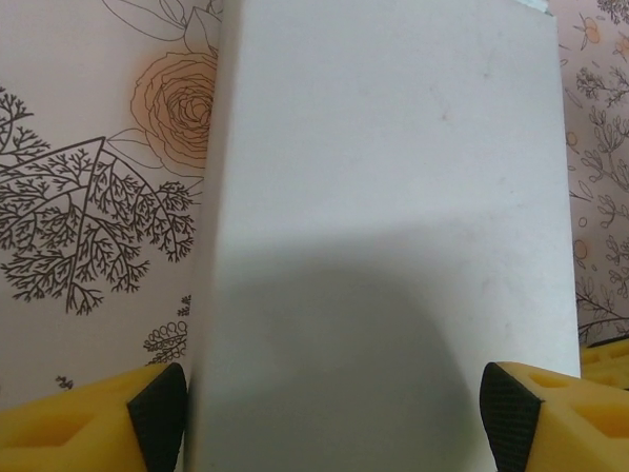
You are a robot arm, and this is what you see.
> Does the spot at 564,444 appear closer to the camera than the spot at 359,6 in this picture? Write 1 for yes and 0 for no.
1
> Does the spot at 354,41 lie beyond 20 centimeters of the camera? Write 1 for yes and 0 for no.
0
> I'd like the distance from the camera to the spot at 381,352. Use centimetres.
9.3
> How far away from the viewer does the spot at 65,254 sit, in centimetres?
10.8
> I need to know if the spot at 431,243 is closer than 5.3 centimeters to the camera. Write 1 for yes and 0 for no.
0
> How far does the spot at 212,388 lie from the point of view of this shot, in centimetres?
8.1
